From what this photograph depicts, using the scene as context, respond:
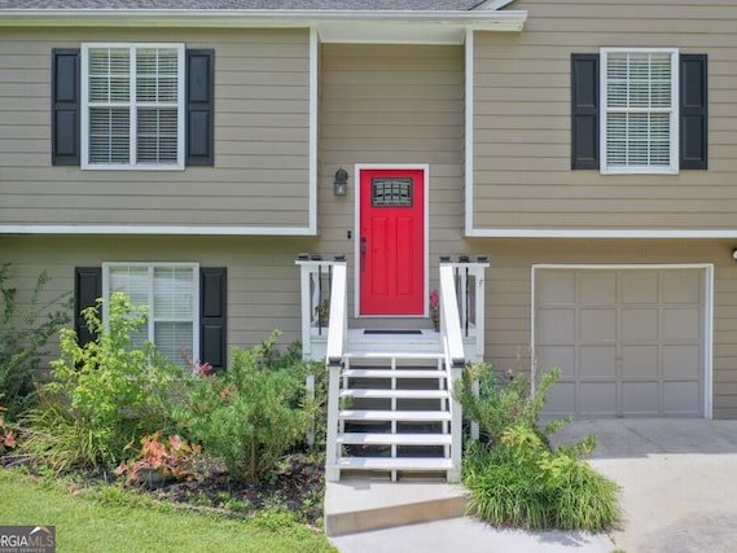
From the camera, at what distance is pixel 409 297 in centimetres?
743

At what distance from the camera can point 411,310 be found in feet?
24.4

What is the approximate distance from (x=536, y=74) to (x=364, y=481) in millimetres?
4865

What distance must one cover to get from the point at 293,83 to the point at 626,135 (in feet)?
12.9

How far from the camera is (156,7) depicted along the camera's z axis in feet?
22.8

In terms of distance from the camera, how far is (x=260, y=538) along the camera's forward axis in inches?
167

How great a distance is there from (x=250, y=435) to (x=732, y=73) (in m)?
6.66

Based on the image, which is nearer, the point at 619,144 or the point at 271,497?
the point at 271,497

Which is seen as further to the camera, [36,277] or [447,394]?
[36,277]

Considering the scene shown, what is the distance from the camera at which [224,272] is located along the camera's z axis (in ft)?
23.7

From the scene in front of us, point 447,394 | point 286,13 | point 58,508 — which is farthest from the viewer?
point 286,13

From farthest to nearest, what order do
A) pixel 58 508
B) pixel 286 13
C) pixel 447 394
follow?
pixel 286 13 > pixel 447 394 > pixel 58 508

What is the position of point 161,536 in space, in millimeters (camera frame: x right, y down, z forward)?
(-1474, 1855, 4245)

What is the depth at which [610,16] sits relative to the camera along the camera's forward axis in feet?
22.1

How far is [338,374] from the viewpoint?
527cm

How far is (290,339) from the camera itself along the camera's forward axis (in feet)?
23.7

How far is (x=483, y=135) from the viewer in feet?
22.2

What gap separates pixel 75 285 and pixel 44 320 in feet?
1.83

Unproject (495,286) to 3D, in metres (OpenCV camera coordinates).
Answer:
(1.57, 0.13, 7.22)

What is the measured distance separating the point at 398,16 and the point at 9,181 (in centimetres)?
483

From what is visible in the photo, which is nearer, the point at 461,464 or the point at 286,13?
the point at 461,464

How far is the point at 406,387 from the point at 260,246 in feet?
8.18

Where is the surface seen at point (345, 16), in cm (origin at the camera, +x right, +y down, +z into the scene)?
(-26, -295, 668)
